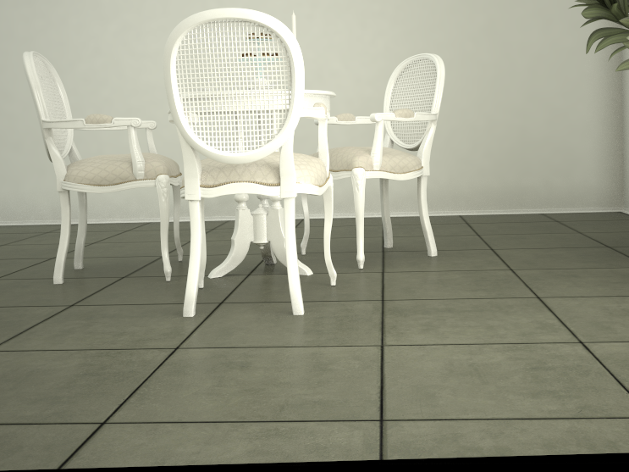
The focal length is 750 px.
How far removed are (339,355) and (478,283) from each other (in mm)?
1127

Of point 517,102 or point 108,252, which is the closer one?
point 108,252

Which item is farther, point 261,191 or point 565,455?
point 261,191

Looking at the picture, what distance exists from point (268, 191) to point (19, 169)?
402 cm

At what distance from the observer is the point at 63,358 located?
225 centimetres

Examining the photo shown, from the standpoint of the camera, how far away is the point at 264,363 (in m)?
2.12

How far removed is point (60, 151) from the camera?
359 centimetres

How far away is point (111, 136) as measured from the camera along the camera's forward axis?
5.90m

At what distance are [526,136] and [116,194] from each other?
322 centimetres

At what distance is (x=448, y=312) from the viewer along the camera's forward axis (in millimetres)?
2630

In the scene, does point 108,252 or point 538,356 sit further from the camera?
point 108,252

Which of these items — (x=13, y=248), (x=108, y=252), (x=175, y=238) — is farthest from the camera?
(x=13, y=248)

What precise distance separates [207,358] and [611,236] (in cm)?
295

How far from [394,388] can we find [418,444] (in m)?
0.34

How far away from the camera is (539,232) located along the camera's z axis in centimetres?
458

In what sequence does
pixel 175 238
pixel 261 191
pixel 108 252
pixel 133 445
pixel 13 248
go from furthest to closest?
1. pixel 13 248
2. pixel 108 252
3. pixel 175 238
4. pixel 261 191
5. pixel 133 445

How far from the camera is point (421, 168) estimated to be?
372cm

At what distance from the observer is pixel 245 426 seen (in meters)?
1.67

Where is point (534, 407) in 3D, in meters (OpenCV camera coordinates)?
(0.50, 0.38, 1.71)

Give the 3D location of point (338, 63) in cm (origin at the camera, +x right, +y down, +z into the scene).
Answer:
(18, -132, 567)

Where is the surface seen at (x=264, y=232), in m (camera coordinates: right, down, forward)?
(-0.23, -0.02, 3.49)

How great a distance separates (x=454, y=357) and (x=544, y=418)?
481 mm

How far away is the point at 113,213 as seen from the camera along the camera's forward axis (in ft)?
19.6
